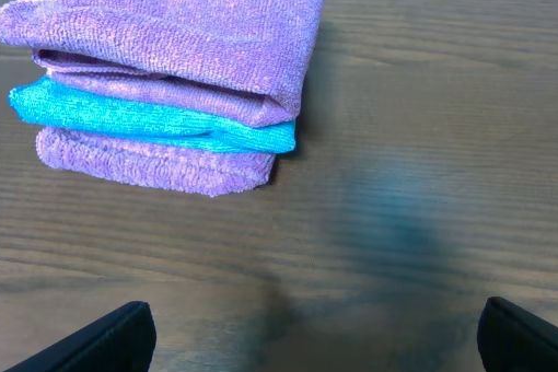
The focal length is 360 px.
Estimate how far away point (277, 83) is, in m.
0.165
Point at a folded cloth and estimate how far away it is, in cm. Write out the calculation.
Location: (166, 92)
Edge pixels: (35, 60), (307, 60)
Apparent span = 307 - 35 = 272 px
Physical span ~ 14.1 cm
Depth = focal length * physical span / apparent span = 360 * 14.1 / 272 = 18.7 cm
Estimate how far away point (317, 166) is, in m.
0.233
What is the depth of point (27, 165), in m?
0.242
